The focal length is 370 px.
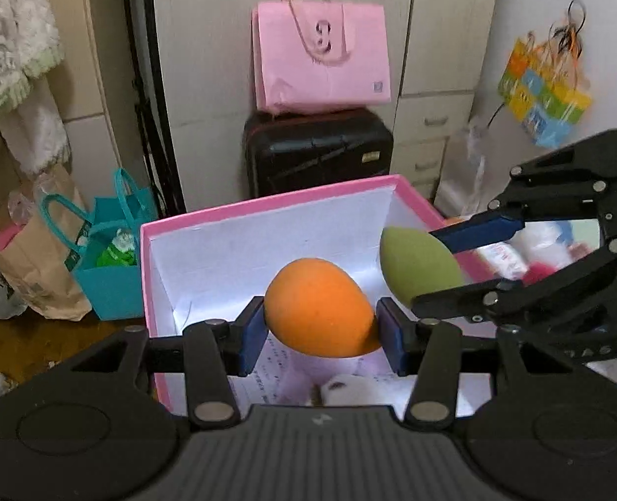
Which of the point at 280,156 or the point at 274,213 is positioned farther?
the point at 280,156

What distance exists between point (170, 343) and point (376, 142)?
83.4cm

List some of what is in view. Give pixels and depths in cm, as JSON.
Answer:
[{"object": "orange egg-shaped sponge", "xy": [315, 306], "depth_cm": 12.8}, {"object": "green sponge", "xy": [415, 263], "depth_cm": 17.8}, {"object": "brown paper bag", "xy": [26, 255], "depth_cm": 67.5}, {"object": "black suitcase", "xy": [317, 152], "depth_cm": 81.9}, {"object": "open pink box", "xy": [266, 205], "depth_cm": 26.1}, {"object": "pink paper bag", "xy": [323, 55], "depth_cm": 76.0}]

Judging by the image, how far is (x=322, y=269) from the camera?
140 millimetres

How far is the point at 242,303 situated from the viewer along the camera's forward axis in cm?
32.1

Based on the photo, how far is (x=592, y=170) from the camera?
0.469 ft

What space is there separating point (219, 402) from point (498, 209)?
17.1 centimetres

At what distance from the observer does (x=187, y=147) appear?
0.928m

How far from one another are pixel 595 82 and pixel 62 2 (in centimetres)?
138.9

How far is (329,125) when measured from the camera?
83.8cm

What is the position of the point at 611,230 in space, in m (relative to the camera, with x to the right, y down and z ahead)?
(0.133, -0.006, 0.121)

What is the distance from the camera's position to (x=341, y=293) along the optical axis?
0.134 meters

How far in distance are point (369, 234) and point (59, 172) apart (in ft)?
3.010

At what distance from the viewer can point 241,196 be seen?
1.106 meters

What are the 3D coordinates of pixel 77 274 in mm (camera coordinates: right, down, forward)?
(-513, 63, 700)

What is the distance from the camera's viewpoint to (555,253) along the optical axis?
0.323 m

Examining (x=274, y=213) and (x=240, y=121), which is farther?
(x=240, y=121)

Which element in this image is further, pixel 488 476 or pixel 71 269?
pixel 71 269
